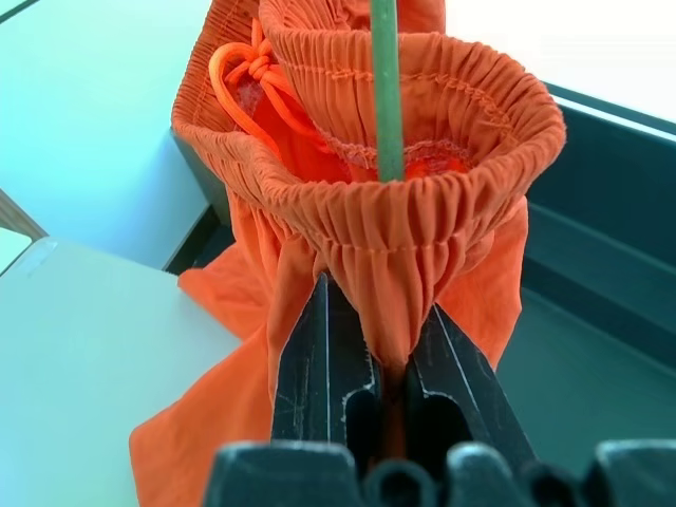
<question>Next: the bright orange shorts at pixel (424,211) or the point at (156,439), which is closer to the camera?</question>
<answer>the bright orange shorts at pixel (424,211)</answer>
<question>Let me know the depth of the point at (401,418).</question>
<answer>6.6 cm</answer>
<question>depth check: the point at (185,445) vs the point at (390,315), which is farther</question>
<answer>the point at (185,445)</answer>
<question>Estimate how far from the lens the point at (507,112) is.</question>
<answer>7.2 cm</answer>
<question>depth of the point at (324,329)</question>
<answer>6.6 cm</answer>
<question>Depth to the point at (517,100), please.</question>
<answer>7.0 cm</answer>
